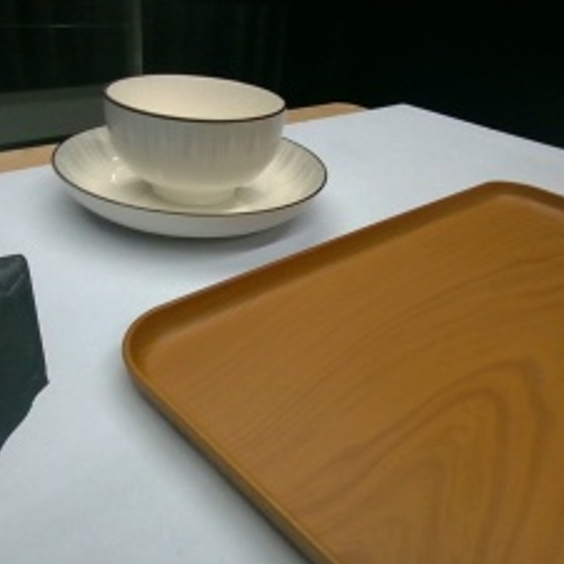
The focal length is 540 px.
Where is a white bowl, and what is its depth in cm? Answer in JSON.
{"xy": [193, 126], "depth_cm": 29.6}
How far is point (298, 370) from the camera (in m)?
0.23
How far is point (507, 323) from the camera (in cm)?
28.1
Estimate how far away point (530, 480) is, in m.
0.19
